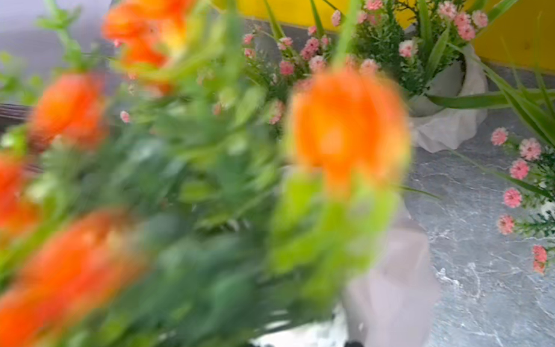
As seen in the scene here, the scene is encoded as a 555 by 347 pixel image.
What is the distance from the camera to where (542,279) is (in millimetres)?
319

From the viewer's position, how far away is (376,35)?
247 mm

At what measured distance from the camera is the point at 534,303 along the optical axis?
32.0 cm

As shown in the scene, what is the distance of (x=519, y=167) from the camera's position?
219mm

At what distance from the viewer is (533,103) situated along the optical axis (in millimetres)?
218

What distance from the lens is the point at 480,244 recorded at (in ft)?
1.132

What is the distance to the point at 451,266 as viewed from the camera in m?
0.354
